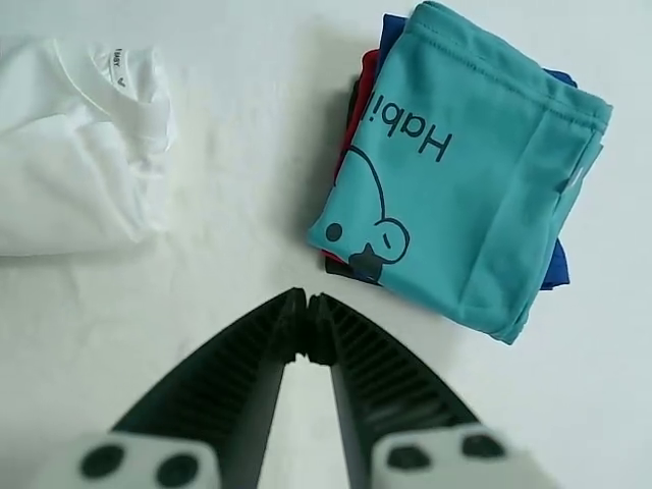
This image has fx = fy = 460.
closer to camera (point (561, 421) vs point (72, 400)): point (72, 400)
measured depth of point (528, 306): 28.3cm
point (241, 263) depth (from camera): 31.2cm
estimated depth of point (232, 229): 31.4cm
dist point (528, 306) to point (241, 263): 18.6cm
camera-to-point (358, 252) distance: 27.9cm
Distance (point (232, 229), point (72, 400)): 14.0cm
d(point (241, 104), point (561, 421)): 33.7cm
